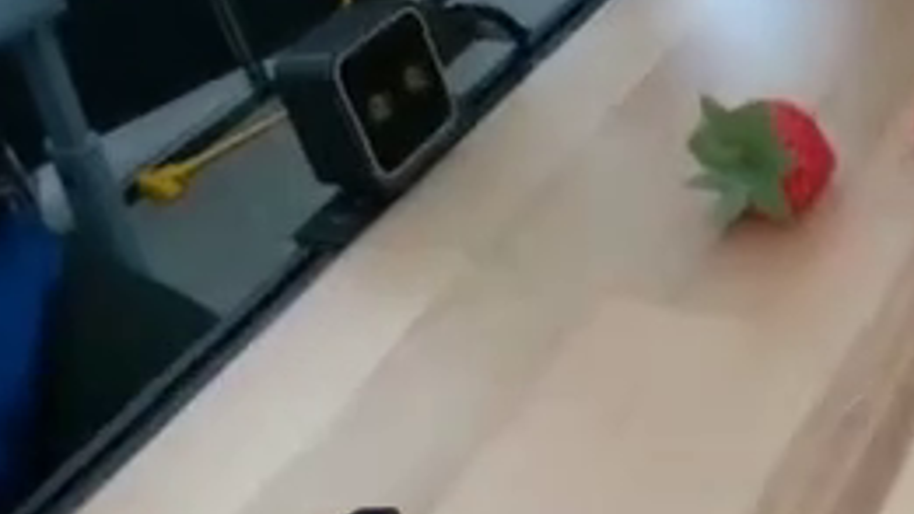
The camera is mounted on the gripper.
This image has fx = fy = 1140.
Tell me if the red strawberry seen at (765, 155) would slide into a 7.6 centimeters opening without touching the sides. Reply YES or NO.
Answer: YES.
